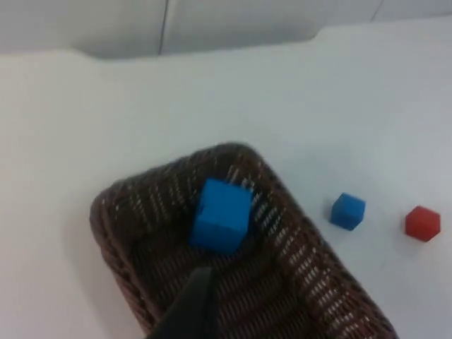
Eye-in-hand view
Prompt: How much jaw opening does the big blue block at [220, 227] require?
Response: 51 millimetres

Prompt: How broad is the small blue block at [347, 211]?
Response: 37 millimetres

Prompt: distance from camera to the small blue block at [347, 211]?
Response: 504 millimetres

